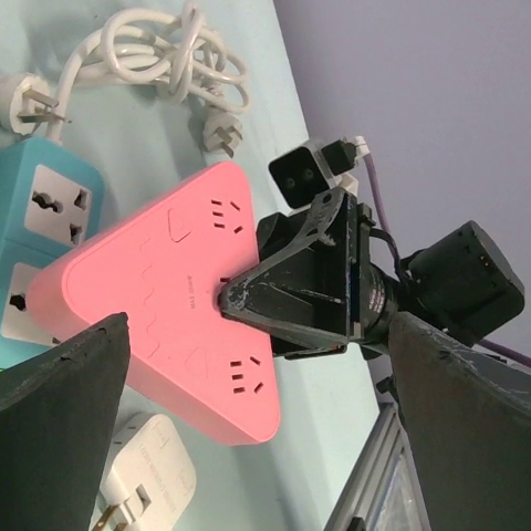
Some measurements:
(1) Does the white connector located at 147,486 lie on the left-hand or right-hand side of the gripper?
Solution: Left
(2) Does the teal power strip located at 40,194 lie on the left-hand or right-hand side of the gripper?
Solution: Left
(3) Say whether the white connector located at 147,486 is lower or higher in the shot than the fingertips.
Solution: Lower
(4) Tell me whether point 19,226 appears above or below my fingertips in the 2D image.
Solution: Above
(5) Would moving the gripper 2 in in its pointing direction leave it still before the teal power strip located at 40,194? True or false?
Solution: True
